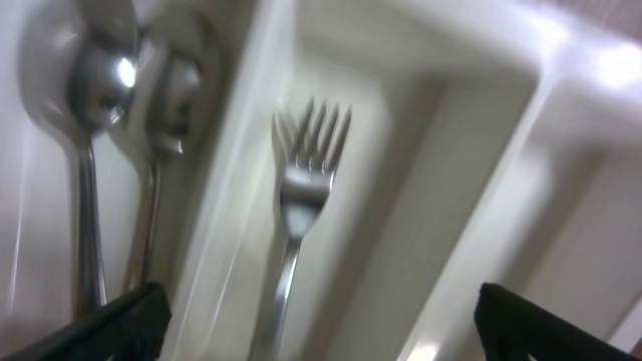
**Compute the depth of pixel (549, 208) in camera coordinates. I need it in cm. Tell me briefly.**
From the viewpoint of this photo, pixel (549, 208) is 18.8 cm away.

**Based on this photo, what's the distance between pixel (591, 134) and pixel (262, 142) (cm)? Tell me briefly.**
From pixel (591, 134) to pixel (262, 142) it is 17.0 cm.

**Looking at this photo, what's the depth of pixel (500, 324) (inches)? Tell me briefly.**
The camera is separated from pixel (500, 324) by 3.2 in.

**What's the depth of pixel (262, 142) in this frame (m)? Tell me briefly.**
Pixel (262, 142) appears at a camera distance of 0.158 m.

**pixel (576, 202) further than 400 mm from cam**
no

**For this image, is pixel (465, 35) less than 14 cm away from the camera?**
yes

